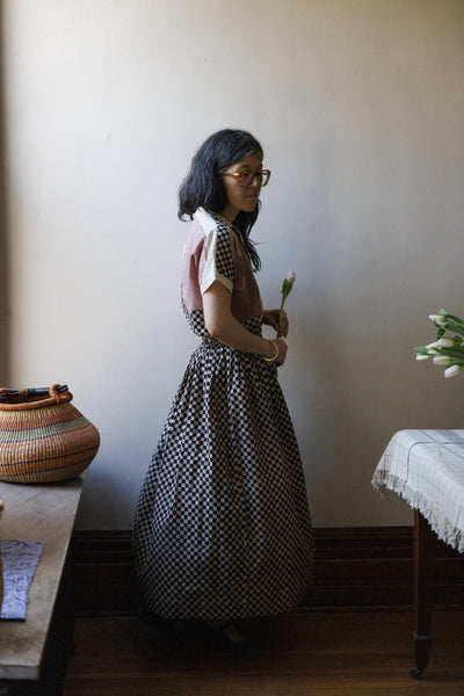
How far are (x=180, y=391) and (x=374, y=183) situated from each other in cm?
102

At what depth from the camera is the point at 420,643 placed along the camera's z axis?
2.17 metres

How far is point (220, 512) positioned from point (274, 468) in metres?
0.21

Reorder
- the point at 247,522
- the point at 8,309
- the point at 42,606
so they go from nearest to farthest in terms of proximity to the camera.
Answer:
the point at 42,606 → the point at 247,522 → the point at 8,309

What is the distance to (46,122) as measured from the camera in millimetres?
2467

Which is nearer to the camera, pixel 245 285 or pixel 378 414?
pixel 245 285

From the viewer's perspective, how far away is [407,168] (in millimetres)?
2590

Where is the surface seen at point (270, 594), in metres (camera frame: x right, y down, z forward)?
(0.11, 0.71, 2.13)

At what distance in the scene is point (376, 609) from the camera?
8.70 ft

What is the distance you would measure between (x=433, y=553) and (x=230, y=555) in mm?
581

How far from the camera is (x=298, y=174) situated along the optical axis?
256 cm

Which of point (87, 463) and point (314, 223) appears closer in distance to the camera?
point (87, 463)

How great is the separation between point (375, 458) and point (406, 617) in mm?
563

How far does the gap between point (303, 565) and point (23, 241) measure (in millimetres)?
1396

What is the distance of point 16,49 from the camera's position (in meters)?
2.44

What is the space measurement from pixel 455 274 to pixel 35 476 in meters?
1.59

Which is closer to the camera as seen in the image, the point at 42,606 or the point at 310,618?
the point at 42,606

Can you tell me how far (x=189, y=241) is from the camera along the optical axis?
87.3 inches

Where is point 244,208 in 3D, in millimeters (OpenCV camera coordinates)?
(37, -422, 2230)

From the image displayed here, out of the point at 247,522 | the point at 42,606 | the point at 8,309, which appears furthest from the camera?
the point at 8,309

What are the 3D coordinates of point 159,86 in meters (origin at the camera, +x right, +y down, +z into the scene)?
(-0.24, -0.88, 2.48)

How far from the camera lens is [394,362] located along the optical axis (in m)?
2.65

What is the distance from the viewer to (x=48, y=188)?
249 centimetres
